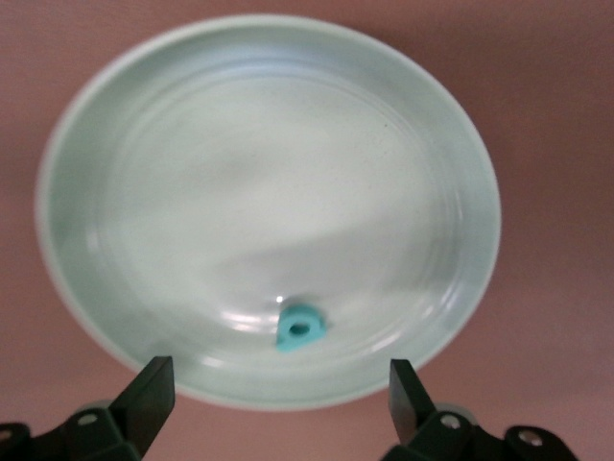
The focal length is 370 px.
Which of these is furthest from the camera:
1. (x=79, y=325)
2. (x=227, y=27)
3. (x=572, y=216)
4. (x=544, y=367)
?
(x=544, y=367)

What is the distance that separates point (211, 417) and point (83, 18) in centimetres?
24.2

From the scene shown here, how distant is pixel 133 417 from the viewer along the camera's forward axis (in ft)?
0.379

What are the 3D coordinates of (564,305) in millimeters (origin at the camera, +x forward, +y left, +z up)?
(212, -147, -43)

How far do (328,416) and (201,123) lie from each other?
0.698ft

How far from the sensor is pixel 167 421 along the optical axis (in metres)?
0.259

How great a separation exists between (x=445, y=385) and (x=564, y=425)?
108mm

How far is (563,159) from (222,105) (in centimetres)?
15.4

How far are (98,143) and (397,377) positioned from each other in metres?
0.147

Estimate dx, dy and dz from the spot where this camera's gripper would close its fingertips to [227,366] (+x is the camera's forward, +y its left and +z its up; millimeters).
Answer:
(53, 37, -19)

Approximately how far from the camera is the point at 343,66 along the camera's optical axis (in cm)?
13.7

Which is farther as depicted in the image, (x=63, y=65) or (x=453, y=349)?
(x=453, y=349)

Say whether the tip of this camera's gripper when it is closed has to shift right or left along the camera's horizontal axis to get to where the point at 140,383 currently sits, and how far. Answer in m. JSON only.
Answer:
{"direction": "left", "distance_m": 0.047}

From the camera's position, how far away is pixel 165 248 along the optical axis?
7.20 inches

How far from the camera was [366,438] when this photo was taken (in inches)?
10.81

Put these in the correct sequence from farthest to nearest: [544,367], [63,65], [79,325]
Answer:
[544,367]
[79,325]
[63,65]

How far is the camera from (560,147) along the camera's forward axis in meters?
0.165

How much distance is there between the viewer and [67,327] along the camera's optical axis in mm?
213

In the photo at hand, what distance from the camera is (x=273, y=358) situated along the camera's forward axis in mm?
219

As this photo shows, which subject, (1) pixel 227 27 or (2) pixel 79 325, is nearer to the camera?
(1) pixel 227 27

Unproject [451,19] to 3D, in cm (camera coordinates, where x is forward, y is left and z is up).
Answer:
(13.9, -5.4, 8.0)

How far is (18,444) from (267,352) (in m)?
0.133

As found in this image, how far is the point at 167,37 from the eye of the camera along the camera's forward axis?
11.8 cm

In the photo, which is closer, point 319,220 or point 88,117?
point 88,117

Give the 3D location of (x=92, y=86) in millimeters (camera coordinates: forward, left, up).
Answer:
(125, 74, 49)

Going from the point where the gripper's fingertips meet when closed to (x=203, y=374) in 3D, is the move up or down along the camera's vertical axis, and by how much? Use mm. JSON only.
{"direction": "down", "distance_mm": 22}

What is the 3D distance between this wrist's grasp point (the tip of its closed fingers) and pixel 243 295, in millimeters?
50
